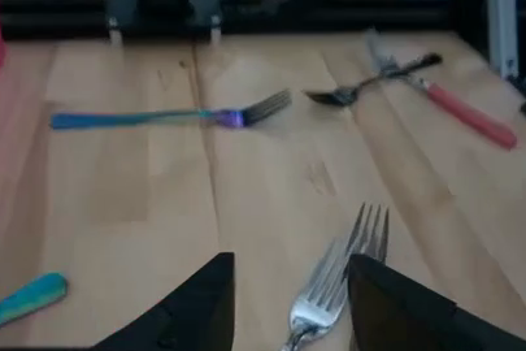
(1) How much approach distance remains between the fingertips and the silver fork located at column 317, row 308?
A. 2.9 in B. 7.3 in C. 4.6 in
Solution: C. 4.6 in
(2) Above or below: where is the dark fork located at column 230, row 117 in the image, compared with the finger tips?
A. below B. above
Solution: B. above
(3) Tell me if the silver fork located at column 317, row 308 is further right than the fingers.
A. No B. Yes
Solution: B. Yes
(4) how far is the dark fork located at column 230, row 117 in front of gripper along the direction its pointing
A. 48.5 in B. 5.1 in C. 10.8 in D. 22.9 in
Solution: C. 10.8 in
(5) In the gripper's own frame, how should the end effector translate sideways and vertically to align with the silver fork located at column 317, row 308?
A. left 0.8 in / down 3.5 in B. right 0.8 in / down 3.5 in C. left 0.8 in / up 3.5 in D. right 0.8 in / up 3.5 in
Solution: B. right 0.8 in / down 3.5 in
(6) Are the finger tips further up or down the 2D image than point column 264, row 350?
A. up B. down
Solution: A. up
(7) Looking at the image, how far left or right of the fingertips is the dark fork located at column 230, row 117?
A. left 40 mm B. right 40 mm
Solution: A. left 40 mm
